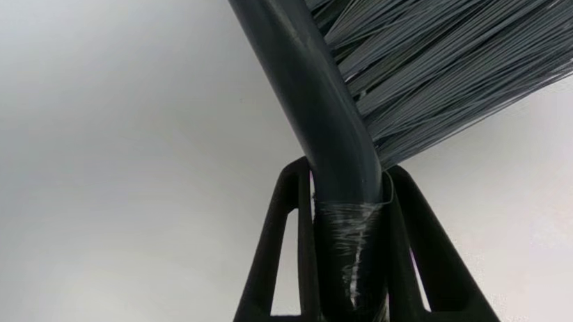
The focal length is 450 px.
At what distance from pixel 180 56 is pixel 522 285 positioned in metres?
0.197

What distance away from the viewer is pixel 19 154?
24.6cm

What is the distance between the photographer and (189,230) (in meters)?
0.225

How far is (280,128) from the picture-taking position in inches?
8.66

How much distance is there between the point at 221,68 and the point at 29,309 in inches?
6.37

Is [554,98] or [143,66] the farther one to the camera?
[143,66]

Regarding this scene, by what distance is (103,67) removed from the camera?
0.241 meters

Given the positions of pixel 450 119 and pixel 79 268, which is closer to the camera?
pixel 450 119

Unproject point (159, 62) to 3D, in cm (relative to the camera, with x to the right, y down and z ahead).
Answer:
(-6.4, -4.9, 23.5)

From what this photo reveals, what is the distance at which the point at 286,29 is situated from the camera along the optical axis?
0.106 metres

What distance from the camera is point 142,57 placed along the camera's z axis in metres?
0.237

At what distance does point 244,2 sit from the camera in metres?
0.109

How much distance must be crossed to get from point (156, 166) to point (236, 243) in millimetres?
56

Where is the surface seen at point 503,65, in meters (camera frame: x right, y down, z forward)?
(0.059, -0.026, 0.120)

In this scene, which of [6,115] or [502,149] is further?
[6,115]

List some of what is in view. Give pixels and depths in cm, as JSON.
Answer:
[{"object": "brush", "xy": [349, 146], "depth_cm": 10.6}]

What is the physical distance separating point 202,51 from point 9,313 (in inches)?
6.78

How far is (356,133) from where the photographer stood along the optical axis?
0.107 metres
